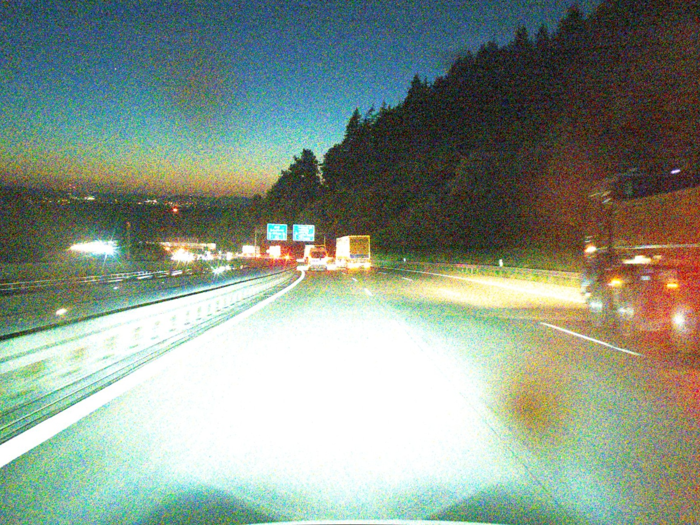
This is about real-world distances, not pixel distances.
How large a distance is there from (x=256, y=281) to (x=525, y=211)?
48905 millimetres

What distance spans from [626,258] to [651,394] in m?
7.58

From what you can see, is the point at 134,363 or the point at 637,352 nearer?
the point at 134,363

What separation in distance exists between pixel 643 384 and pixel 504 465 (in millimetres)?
4439

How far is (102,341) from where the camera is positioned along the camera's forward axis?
9335 mm

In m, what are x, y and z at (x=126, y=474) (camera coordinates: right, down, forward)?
(-1.58, 1.43, 5.00)

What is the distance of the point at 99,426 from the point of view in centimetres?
635

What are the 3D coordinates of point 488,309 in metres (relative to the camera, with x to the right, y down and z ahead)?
(4.34, 1.40, 22.08)

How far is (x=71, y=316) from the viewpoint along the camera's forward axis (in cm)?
829

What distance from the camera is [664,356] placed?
11693 millimetres

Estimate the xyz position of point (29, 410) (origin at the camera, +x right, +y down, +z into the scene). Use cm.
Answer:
(-322, 142, 709)

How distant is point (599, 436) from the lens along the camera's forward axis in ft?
20.8

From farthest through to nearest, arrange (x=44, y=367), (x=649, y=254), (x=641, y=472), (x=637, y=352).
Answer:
(x=649, y=254) > (x=637, y=352) > (x=44, y=367) > (x=641, y=472)

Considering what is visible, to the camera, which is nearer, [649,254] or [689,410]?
[689,410]

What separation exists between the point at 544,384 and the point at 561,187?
187 feet

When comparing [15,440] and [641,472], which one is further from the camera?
[15,440]

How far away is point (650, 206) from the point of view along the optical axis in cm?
1365

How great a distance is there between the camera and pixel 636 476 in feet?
16.9

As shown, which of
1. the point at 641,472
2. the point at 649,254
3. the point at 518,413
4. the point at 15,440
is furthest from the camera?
the point at 649,254

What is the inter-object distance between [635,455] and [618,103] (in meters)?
70.5

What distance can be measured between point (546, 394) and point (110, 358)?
6162mm

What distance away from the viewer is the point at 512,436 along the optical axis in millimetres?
6232

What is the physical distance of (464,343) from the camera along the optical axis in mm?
13167
